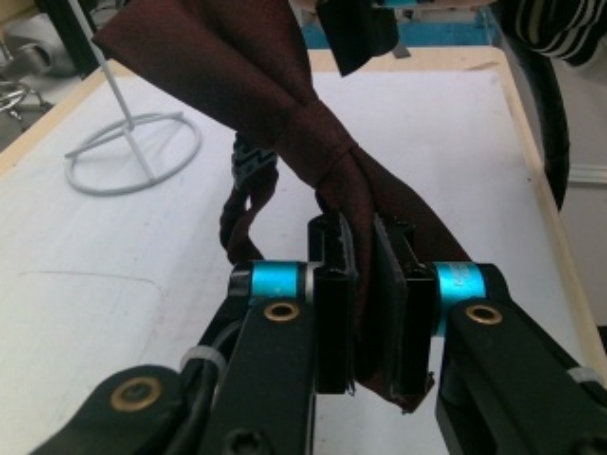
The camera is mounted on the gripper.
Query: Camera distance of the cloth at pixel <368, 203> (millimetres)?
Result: 93 millimetres
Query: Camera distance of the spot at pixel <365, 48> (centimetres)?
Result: 20.8 centimetres
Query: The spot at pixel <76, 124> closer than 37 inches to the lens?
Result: yes
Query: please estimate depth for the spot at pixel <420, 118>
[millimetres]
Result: 414 millimetres
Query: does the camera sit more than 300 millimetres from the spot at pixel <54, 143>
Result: yes
